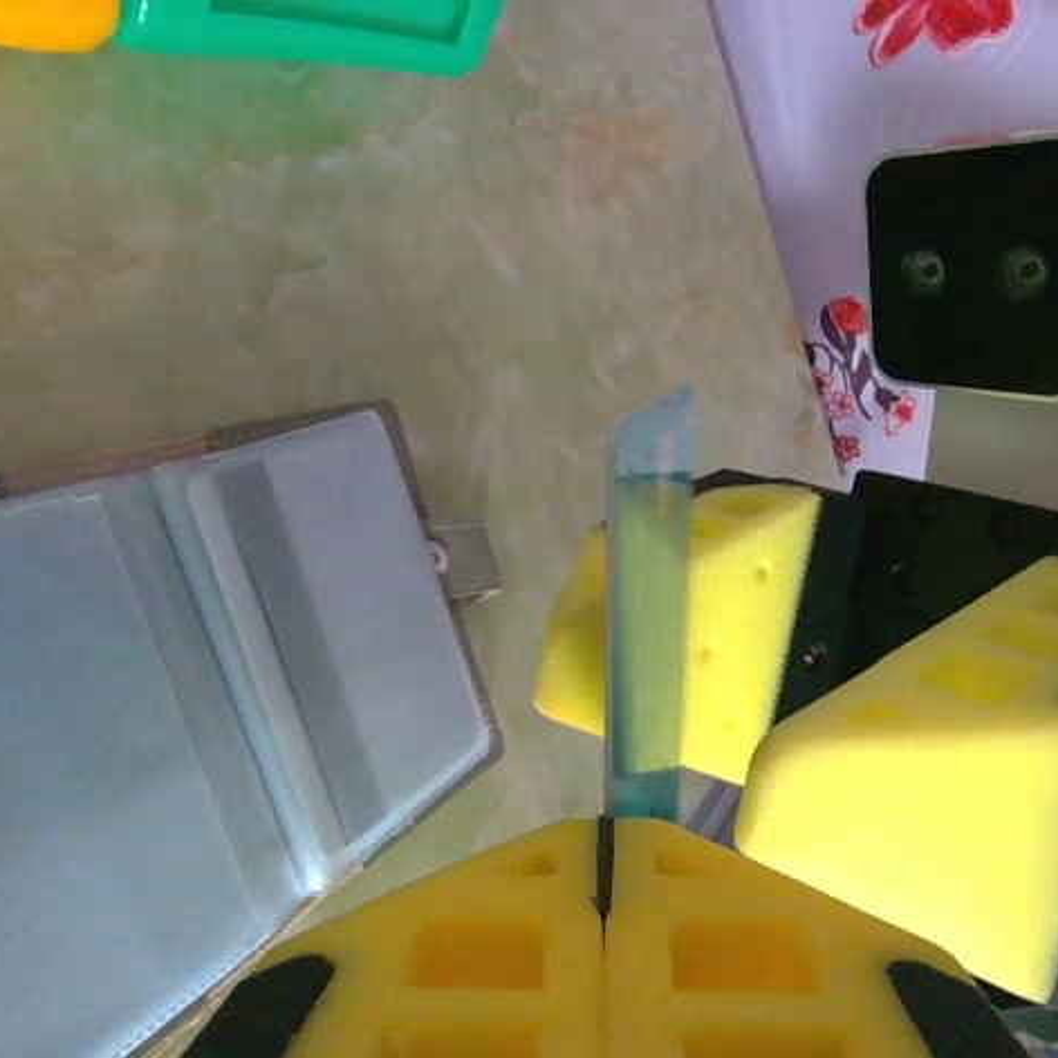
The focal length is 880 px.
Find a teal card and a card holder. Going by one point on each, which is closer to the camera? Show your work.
Teal card: at (646, 608), depth ~ 9.0 cm
Card holder: at (128, 698), depth ~ 15.7 cm
Comparison: 9.0 < 15.7
Closer to the camera: teal card
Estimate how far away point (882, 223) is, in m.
0.16
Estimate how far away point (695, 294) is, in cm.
44.4
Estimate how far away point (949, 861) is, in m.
0.10
